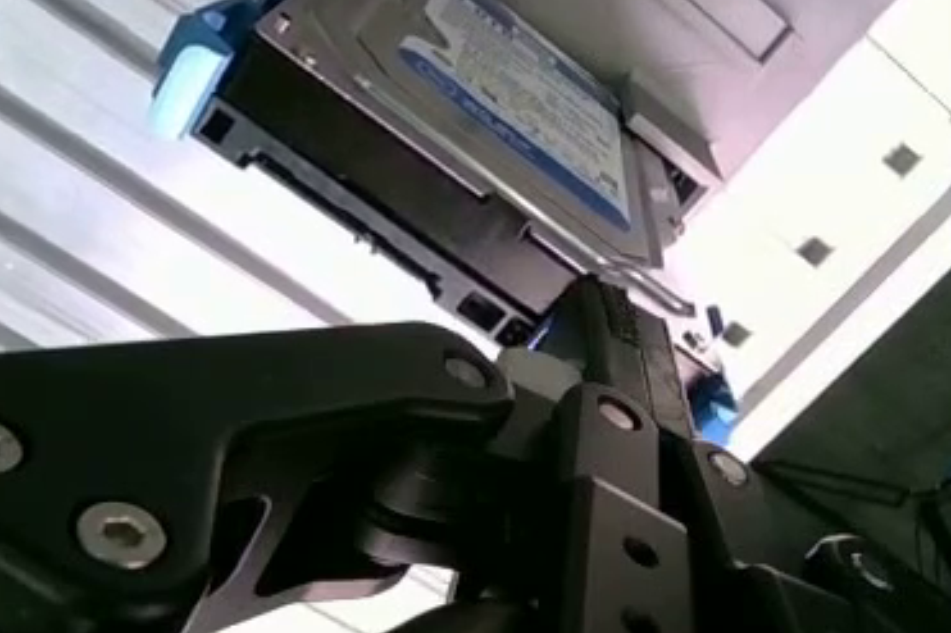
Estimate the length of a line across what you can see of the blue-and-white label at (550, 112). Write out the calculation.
Real size ≈ 5.7 cm
Edges: (426, 15), (624, 170)
Size in the image = sqrt((624 - 426)^2 + (170 - 15)^2) = 251 px
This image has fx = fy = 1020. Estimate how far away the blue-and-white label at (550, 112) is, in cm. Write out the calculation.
Distance = focal length * real size / size in the image = 1020 * 5.7 / 251 = 23.2 cm
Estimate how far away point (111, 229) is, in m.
0.34
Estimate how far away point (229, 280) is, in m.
0.35
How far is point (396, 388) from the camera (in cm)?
10.6
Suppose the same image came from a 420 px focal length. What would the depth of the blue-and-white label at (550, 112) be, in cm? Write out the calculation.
Distance = focal length * real size / size in the image = 420 * 5.7 / 251 = 9.5 cm
